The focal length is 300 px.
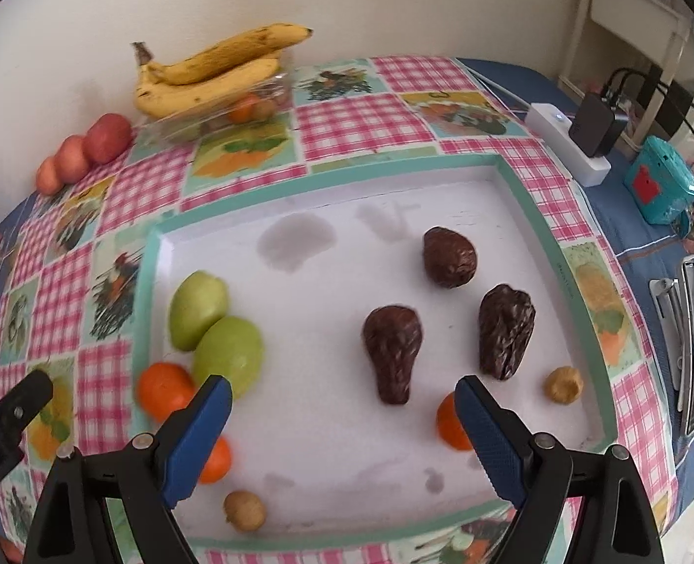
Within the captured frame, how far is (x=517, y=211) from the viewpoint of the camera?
0.20 meters

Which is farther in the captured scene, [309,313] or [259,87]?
[259,87]

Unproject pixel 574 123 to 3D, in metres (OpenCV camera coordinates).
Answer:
(0.235, -0.167, 0.215)

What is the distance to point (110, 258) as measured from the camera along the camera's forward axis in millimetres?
228

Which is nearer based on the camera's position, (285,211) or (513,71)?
(285,211)

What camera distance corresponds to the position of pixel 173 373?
0.15 metres

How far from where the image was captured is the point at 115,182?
281 mm

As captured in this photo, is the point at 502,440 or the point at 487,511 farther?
the point at 487,511

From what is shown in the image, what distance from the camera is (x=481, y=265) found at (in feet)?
0.64

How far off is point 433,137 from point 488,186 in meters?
0.07

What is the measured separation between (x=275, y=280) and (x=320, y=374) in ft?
0.23

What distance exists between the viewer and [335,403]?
0.533 feet

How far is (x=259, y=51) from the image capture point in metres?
0.25

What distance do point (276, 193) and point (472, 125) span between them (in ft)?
0.68

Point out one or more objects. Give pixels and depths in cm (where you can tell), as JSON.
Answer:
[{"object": "white tray", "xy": [486, 196], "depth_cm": 22.1}, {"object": "tangerine", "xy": [163, 388], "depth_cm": 14.1}, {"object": "clear container", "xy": [223, 115]}]

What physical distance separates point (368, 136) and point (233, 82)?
15.2 cm

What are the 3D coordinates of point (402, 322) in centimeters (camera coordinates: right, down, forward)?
(2.8, 2.0, 14.9)

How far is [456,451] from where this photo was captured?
0.14m
